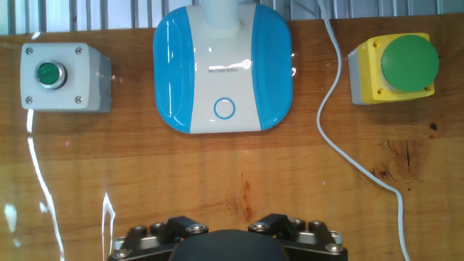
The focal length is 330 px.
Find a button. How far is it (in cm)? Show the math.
Pixel: (225, 106)
Edge pixels: (214, 108), (235, 108)
Span in the image = 235 - 214 = 21 px
Real span ≈ 2.5 cm
Depth = focal length * real span / span in the image = 330 * 2.5 / 21 = 39.3 cm
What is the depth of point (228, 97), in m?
0.392
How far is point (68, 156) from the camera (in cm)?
41.8
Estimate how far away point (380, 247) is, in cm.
42.0
